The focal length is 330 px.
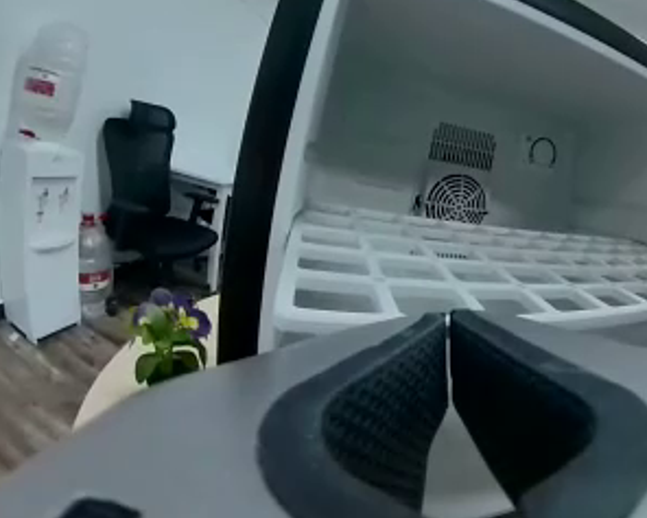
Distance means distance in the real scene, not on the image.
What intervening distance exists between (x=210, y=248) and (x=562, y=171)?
2338mm

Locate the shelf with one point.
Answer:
(488, 263)

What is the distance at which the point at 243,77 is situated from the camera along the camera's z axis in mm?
2890

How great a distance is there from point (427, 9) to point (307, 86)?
0.104 metres

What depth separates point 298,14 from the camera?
13.8cm

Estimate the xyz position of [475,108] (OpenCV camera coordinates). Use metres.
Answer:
(0.176, -0.177, 0.335)

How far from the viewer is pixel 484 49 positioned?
0.195 m

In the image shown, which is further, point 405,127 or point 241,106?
point 241,106

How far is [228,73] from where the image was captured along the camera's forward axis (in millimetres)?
2685

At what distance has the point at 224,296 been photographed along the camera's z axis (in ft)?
0.608

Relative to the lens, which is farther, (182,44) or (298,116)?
(182,44)

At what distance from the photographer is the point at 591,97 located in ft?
0.715

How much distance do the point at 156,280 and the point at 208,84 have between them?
1536 mm

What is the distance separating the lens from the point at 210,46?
235.9cm

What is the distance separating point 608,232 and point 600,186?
63 millimetres

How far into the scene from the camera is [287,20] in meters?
0.139

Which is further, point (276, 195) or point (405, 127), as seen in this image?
point (405, 127)

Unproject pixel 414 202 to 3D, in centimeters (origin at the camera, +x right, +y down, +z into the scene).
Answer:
(10.3, -6.4, 37.4)
